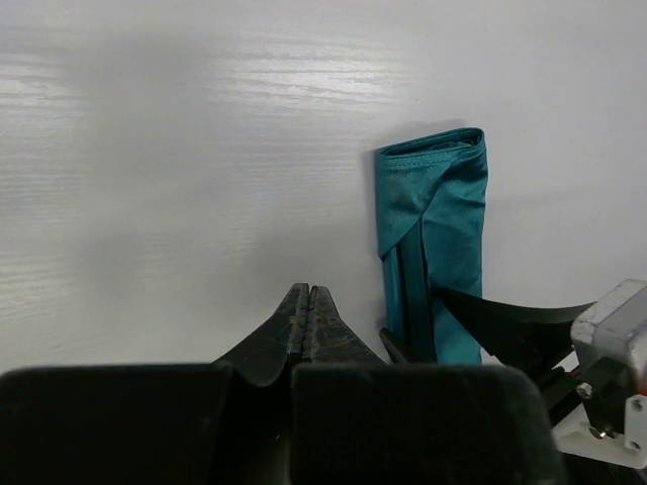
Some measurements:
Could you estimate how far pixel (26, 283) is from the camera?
18.7 centimetres
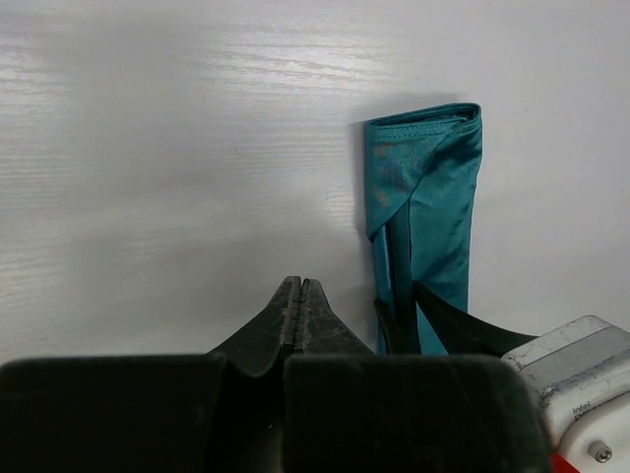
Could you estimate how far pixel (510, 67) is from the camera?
26.5 centimetres
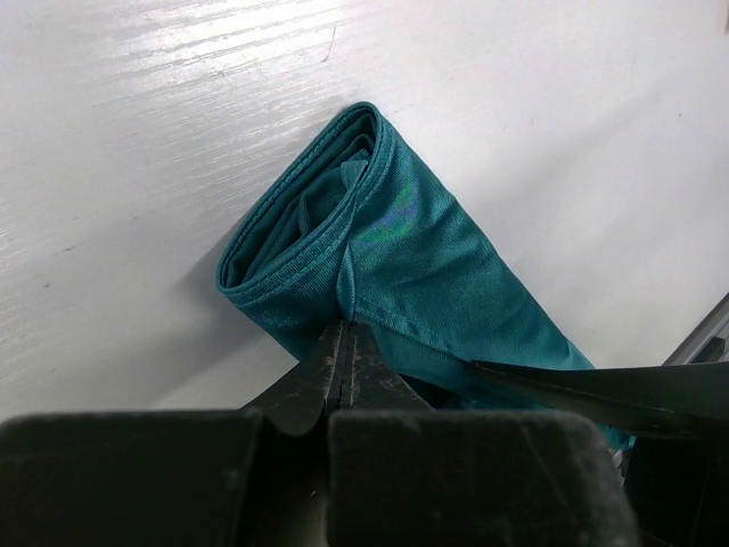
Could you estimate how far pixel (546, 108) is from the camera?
22.1 centimetres
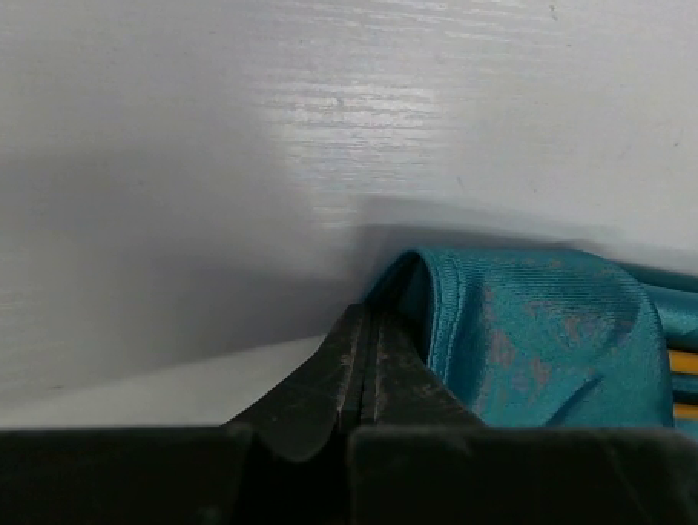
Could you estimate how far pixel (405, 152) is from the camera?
12.8 centimetres
